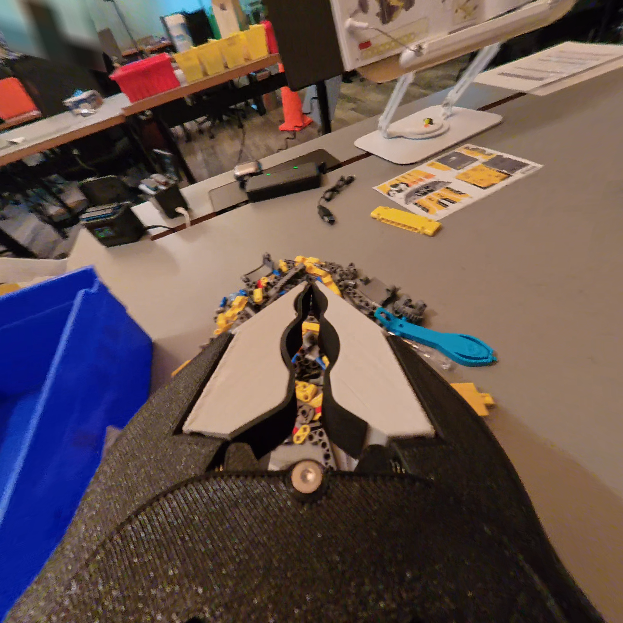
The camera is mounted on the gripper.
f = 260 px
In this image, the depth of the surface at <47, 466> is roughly 0.14 meters.
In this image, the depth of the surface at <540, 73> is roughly 0.56 meters.
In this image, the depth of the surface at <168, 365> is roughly 0.28 meters.
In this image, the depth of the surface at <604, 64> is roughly 0.52 meters.
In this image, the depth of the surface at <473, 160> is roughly 0.41 meters.
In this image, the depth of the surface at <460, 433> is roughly 0.06 meters.
